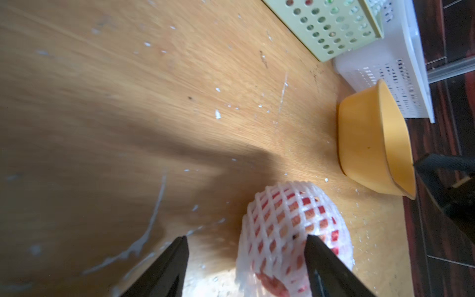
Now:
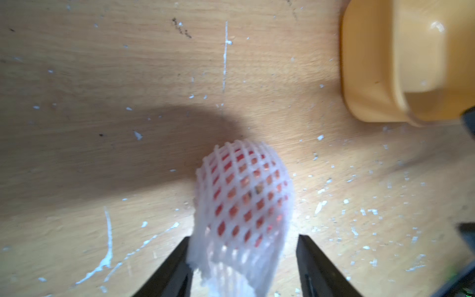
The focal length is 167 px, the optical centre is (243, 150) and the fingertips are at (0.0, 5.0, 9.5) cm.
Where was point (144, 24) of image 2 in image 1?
[244, 42]
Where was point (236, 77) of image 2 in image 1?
[286, 109]
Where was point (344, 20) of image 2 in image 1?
[340, 108]
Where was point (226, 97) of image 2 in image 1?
[279, 119]
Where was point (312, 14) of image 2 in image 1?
[325, 95]
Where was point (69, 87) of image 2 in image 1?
[181, 47]
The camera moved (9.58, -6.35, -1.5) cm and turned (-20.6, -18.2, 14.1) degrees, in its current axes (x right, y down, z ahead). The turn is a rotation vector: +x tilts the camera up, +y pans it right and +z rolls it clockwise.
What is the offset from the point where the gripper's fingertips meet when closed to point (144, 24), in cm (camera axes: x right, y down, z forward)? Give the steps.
In image 1: (244, 42)
Lens distortion: small
With the camera's turn undone = (244, 42) rotated by (20.6, 18.2, -14.1) degrees = (262, -85)
Parallax in x = 262 − 144 = 118 px
Pixels from centre = 262 − 243 = 19 px
Depth = (focal length × move right − pixels from centre × move ahead) ÷ parallax = (167 × 9.58 − 19 × (-1.5)) ÷ 118 = (1599.86 − (-28.5)) ÷ 118 = 1628.36 ÷ 118 = 13.8 cm
Right of the camera ≈ -8.2 cm
Down from the camera ≈ -9.7 cm
From the fingertips = (right, down, depth) − fingertips = (-8.2, -9.7, 13.8) − (0.0, 5.0, 9.5) = (-8.2, -14.7, 4.3) cm
Between the fingers? no
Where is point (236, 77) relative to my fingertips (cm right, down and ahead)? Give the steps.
In image 1: (286, 109)
Lens distortion: small
With the camera's turn undone = (286, 109) rotated by (20.6, 18.2, -14.1) degrees = (341, 0)
Parallax in x = 341 − 236 = 105 px
Pixels from centre = 341 − 243 = 98 px
Depth = (focal length × move right − pixels from centre × move ahead) ÷ parallax = (167 × 9.58 − 98 × (-1.5)) ÷ 105 = (1599.86 − (-147)) ÷ 105 = 1746.86 ÷ 105 = 16.6 cm
Right of the camera ≈ -0.7 cm
Down from the camera ≈ -6.8 cm
From the fingertips = (right, down, depth) − fingertips = (-0.7, -6.8, 16.6) − (0.0, 5.0, 9.5) = (-0.7, -11.8, 7.1) cm
Between the fingers? no
